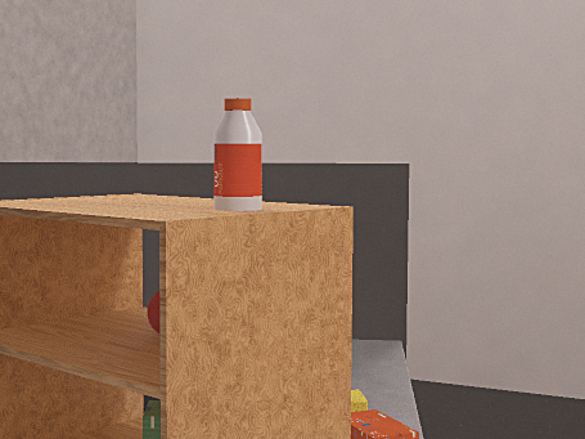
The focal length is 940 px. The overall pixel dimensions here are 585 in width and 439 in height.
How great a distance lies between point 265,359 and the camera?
3.240ft

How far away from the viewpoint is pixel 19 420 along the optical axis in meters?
1.199

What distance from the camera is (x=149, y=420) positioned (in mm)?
1102

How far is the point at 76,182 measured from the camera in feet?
6.488

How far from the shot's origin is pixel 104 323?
1214 millimetres

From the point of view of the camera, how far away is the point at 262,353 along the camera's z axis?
38.74 inches

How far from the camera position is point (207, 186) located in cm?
195.9

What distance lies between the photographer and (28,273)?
3.927 feet
